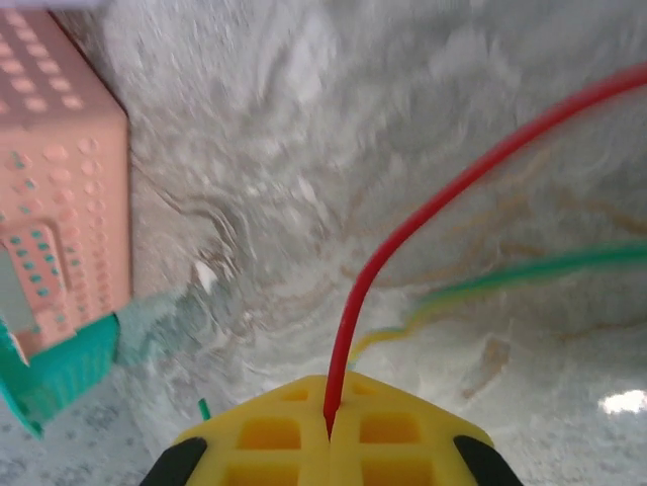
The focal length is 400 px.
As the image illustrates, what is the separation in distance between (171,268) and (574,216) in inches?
8.63

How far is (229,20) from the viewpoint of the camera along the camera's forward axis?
12.3cm

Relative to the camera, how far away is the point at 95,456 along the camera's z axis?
0.611 meters

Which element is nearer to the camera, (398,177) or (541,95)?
(541,95)

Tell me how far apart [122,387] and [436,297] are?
1.933ft

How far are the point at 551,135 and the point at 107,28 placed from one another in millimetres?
207

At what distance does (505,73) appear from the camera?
0.073 metres

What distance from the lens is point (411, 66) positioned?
0.085m

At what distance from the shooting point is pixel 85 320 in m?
0.303

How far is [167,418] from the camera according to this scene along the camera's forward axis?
0.405 m

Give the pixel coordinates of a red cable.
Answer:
(425, 213)

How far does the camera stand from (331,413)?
0.071 meters

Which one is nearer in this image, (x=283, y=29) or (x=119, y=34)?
(x=283, y=29)

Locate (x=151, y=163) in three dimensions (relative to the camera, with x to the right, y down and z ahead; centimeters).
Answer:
(-9.2, -4.2, 20.8)

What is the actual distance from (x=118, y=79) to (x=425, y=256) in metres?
0.186

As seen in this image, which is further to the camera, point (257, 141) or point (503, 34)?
point (257, 141)

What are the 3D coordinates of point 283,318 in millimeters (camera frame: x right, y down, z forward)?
(-17, 31, 162)

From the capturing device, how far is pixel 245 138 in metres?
0.139
